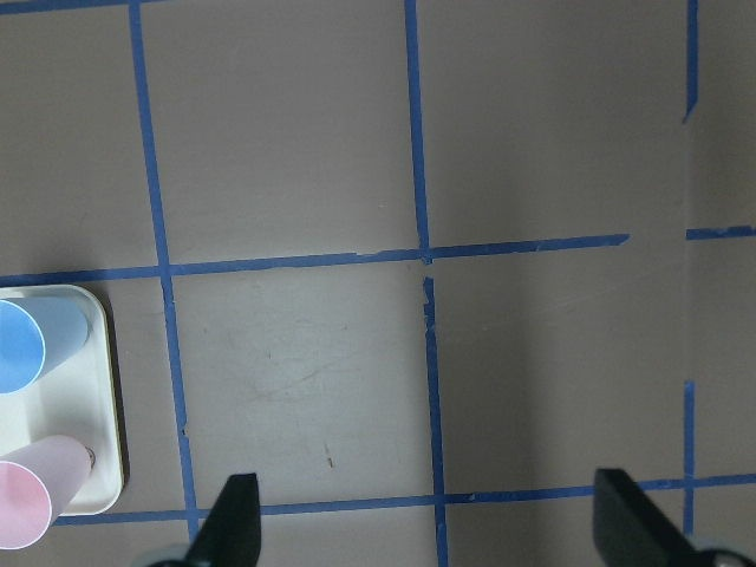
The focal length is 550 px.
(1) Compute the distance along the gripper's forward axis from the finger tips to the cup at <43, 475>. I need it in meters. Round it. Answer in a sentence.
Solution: The fingertips would come level with the cup at <43, 475> after a forward move of 0.27 m.
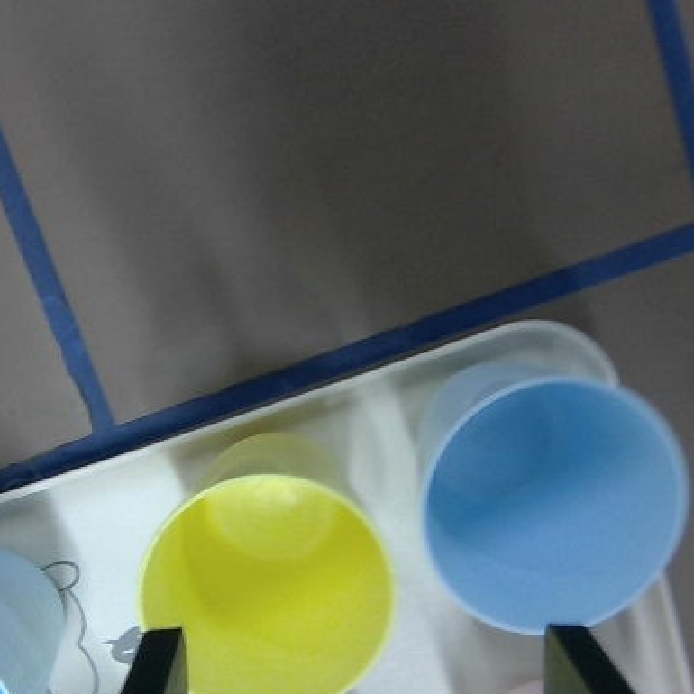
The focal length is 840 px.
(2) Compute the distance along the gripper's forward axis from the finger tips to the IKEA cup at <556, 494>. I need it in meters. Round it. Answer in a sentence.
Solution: The fingertips would come level with the IKEA cup at <556, 494> after a forward move of 0.14 m.
